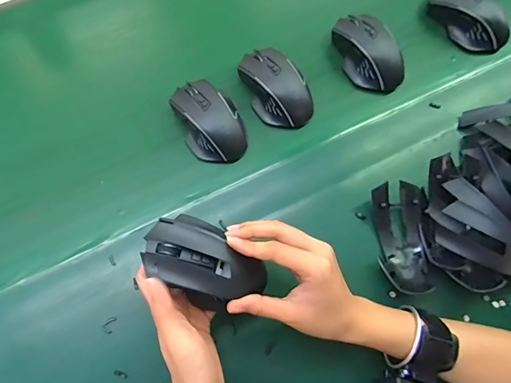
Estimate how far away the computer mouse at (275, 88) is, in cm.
50.7
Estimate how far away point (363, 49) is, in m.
0.503
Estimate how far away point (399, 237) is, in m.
0.416
